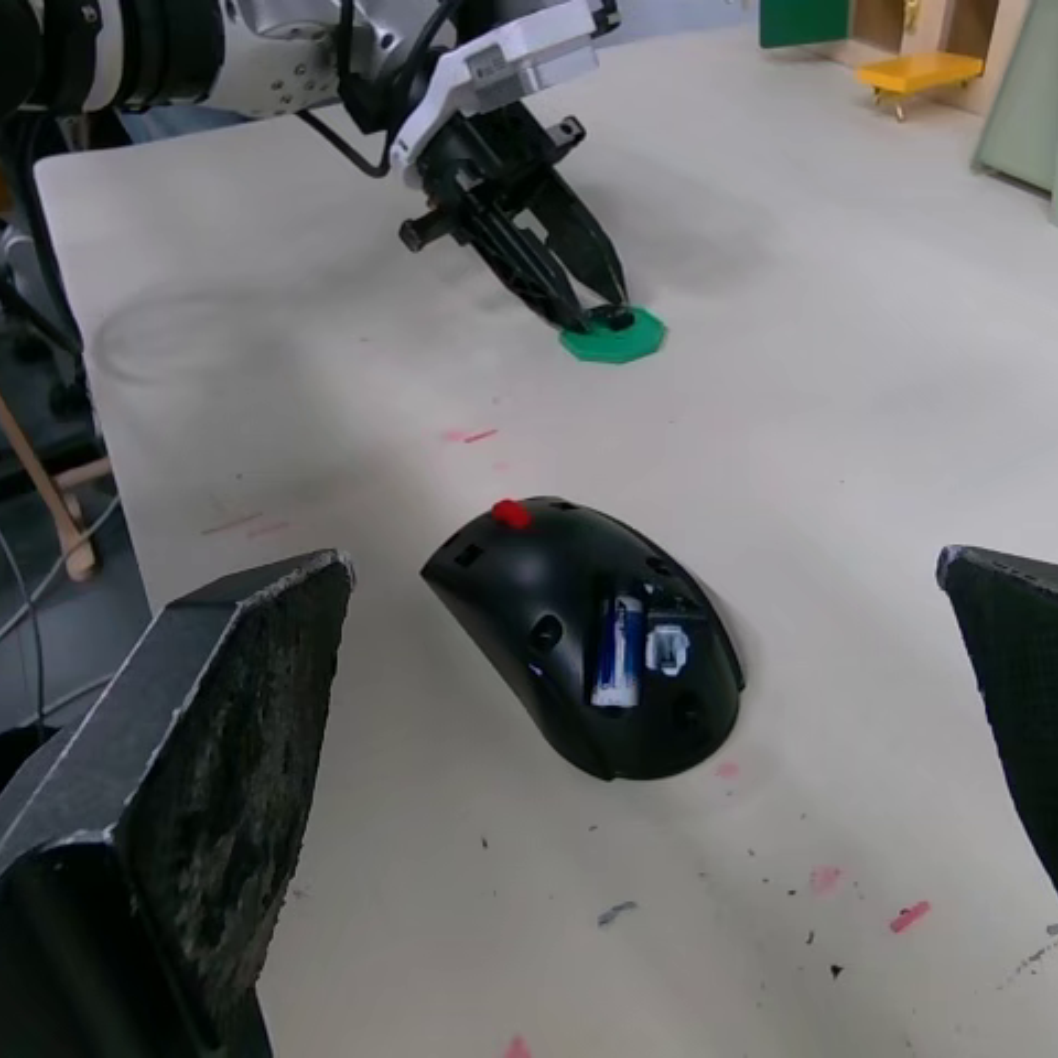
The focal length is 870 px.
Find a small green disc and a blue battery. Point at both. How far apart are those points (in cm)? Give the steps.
Small green disc: at (602, 347), depth ≈ 37.9 cm
Blue battery: at (622, 616), depth ≈ 23.1 cm
Offset in the image plane ≈ 10.1 cm
Depth offset = 37.9 - 23.1 = 14.8 cm
Total distance = sqrt(offset in the image plane^2 + depth offset^2) = sqrt(10.1^2 + 14.8^2) = 17.9 cm
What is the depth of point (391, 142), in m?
0.400
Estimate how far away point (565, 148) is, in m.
0.398
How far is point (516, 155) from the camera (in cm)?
38.3
